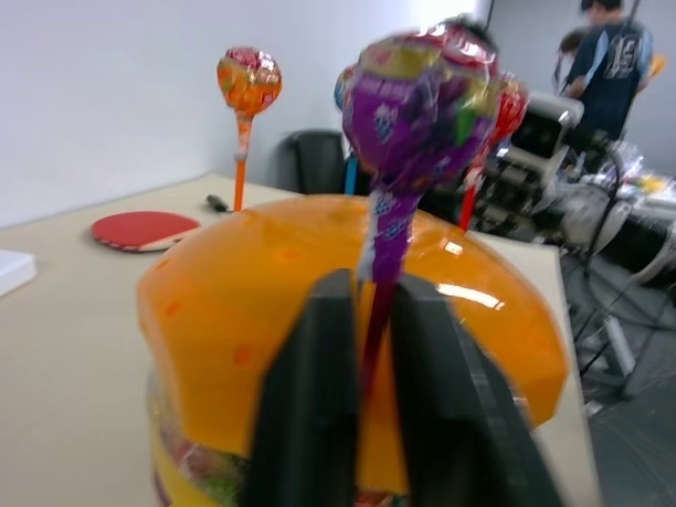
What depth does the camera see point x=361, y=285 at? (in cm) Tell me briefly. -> Maybe 9.0 centimeters.
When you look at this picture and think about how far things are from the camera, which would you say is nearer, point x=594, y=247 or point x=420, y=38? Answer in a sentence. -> It's point x=420, y=38.
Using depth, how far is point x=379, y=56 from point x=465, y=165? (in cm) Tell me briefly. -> Somewhere around 2.5 centimeters.
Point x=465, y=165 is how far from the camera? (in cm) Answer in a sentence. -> The camera is 8.1 centimeters from point x=465, y=165.
